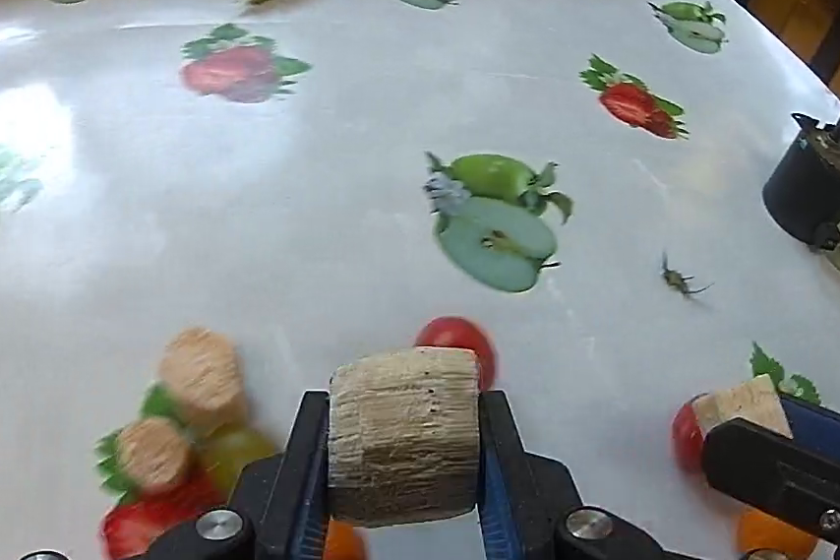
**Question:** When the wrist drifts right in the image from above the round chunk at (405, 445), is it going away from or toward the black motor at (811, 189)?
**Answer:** toward

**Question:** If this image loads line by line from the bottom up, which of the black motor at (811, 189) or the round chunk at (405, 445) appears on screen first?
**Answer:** the round chunk

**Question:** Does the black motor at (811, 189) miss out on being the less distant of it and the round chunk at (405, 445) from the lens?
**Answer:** yes

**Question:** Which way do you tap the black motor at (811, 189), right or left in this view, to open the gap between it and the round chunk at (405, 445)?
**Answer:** right

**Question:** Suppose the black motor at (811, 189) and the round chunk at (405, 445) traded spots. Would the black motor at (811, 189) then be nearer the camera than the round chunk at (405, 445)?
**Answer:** yes

